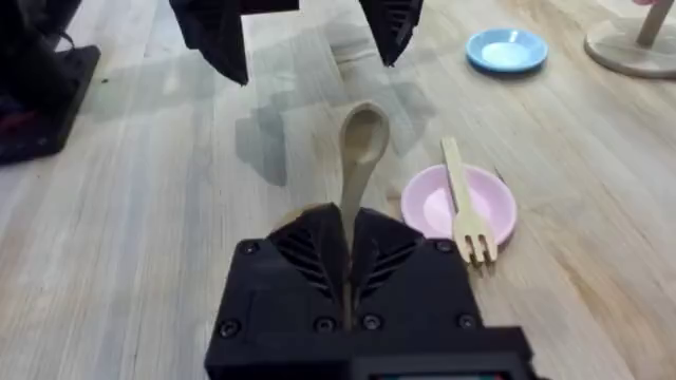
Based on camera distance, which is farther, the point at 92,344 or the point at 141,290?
the point at 141,290

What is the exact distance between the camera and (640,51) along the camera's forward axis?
0.373 meters

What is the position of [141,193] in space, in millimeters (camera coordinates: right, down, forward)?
(-173, 8, 332)

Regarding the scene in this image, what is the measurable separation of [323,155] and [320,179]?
2.8 centimetres

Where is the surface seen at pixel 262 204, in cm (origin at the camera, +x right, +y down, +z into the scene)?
(-6.4, 1.6, 30.9)

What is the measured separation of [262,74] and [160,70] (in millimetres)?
133

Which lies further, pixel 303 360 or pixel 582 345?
pixel 582 345

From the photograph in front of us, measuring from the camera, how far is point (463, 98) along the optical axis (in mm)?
369

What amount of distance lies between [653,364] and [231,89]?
0.409 metres

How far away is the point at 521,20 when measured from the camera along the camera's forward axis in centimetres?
44.9

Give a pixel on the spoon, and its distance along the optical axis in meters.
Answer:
(362,157), 0.209 meters

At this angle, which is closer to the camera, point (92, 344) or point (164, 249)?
point (92, 344)

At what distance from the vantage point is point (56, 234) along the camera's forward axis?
312 mm

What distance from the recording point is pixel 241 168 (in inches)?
13.35

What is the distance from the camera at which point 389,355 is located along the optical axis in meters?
0.096

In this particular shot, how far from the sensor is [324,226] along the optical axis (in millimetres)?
163

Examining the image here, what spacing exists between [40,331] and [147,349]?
0.081m

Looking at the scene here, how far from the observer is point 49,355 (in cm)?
24.7
